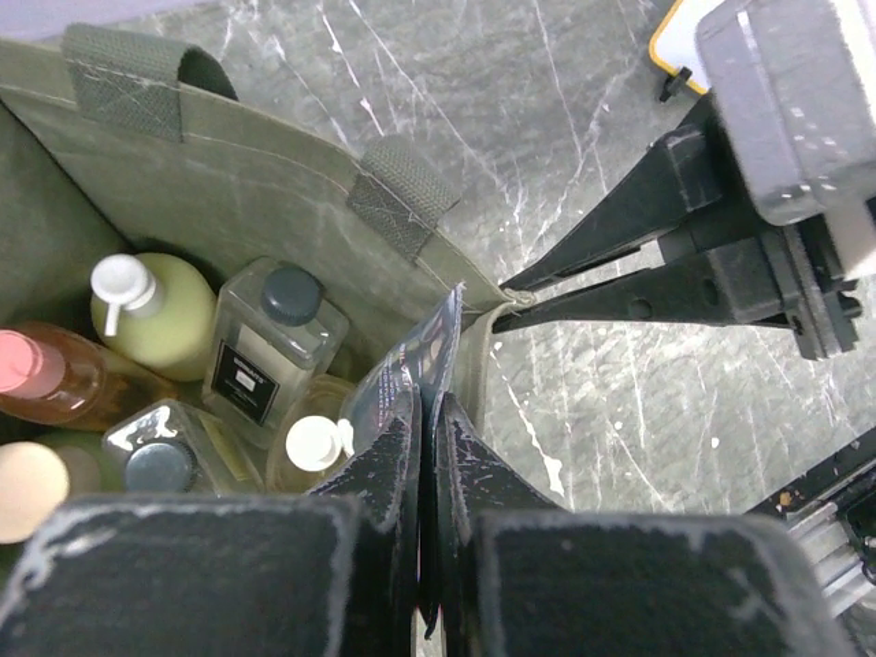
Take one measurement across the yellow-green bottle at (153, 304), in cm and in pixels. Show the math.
Real span ~ 7.9 cm
Opposite edges: (153, 253), (153, 370)
Span in the image = 370 - 253 = 117 px
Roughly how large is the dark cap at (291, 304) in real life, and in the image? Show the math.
Real span ~ 3.7 cm
Opposite edges: (291, 266), (291, 325)
Span in the image = 325 - 266 = 59 px
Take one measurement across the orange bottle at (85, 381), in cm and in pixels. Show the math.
Real span ~ 4.9 cm
Opposite edges: (78, 428), (92, 343)
Span in the image = sqrt((92 - 78)**2 + (428 - 343)**2) = 86 px
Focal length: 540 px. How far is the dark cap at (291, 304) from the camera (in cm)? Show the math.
Distance from the camera = focal length * real span / span in the image = 540 * 3.7 / 59 = 33.9 cm
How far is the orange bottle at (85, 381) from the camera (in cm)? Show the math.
Distance from the camera = focal length * real span / span in the image = 540 * 4.9 / 86 = 30.8 cm
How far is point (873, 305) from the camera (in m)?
0.617
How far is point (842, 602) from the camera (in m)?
0.523
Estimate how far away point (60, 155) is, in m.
0.268
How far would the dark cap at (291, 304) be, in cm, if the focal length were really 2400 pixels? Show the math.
Distance from the camera = focal length * real span / span in the image = 2400 * 3.7 / 59 = 150.5 cm
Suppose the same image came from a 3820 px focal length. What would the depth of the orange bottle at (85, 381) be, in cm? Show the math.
Distance from the camera = focal length * real span / span in the image = 3820 * 4.9 / 86 = 217.7 cm
